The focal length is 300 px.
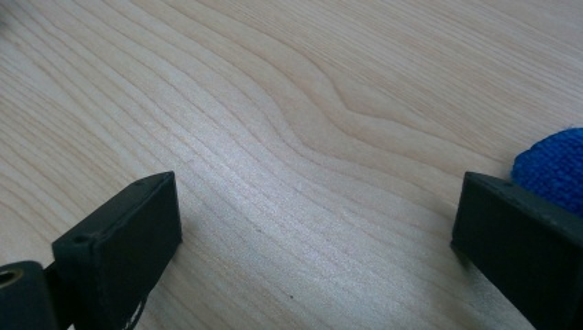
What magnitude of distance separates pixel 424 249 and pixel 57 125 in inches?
5.70

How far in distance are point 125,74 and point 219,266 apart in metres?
0.095

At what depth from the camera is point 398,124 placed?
118 millimetres

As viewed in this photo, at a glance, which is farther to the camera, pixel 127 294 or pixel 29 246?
pixel 29 246

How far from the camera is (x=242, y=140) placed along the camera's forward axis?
4.53 inches

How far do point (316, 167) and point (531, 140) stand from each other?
84mm

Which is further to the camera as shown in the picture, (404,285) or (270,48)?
(270,48)

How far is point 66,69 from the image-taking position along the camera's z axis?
0.133m

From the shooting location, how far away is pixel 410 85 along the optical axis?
127mm

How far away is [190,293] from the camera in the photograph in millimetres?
90

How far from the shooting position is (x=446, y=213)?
0.101 metres

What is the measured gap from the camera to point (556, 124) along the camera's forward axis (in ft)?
0.385

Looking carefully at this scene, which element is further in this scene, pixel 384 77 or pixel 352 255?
pixel 384 77

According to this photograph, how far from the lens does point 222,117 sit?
0.394 ft

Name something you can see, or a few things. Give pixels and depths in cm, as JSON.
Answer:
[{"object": "blue cloth", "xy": [553, 168], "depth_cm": 9.3}]

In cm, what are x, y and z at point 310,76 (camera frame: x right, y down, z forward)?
(0.8, -3.8, 13.0)

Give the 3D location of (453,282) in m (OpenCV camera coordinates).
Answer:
(0.050, 0.036, 0.091)

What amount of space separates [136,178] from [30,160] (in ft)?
0.139
